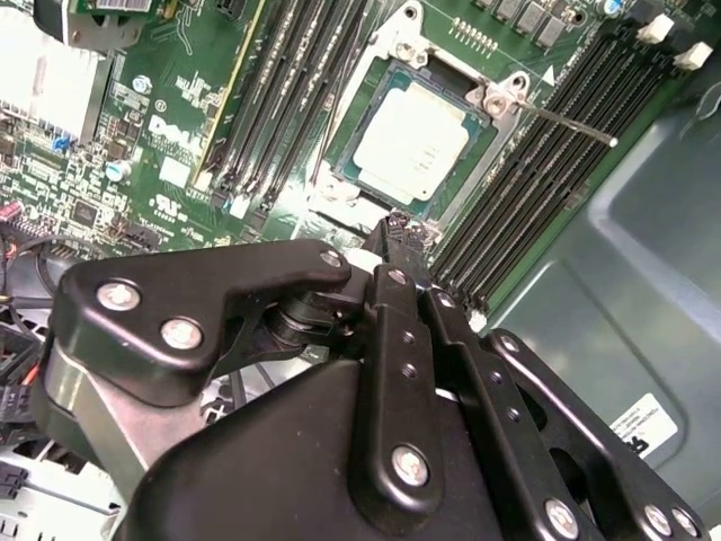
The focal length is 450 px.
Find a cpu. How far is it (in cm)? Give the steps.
Pixel: (419, 140)
Edges: (387, 184), (439, 98)
Apparent size = sqrt((439 - 387)^2 + (184 - 98)^2) = 100 px
True size ≈ 4.4 cm
Distance from the camera = focal length * true size / apparent size = 450 * 4.4 / 100 = 19.8 cm
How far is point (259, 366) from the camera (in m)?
0.29
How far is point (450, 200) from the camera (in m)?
0.22
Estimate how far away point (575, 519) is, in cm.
6.8
